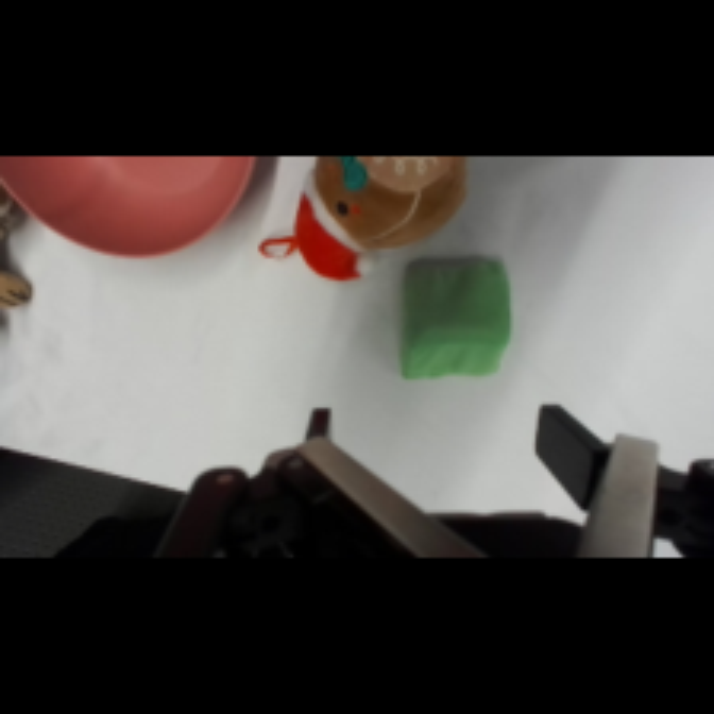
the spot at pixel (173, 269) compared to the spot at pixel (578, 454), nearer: spot at pixel (578, 454)
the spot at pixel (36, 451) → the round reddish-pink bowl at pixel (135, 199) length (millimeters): 271
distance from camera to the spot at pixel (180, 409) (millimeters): 358
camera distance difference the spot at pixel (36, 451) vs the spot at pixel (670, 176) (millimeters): 94
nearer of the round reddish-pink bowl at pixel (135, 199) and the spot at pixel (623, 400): round reddish-pink bowl at pixel (135, 199)
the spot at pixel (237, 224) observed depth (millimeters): 301
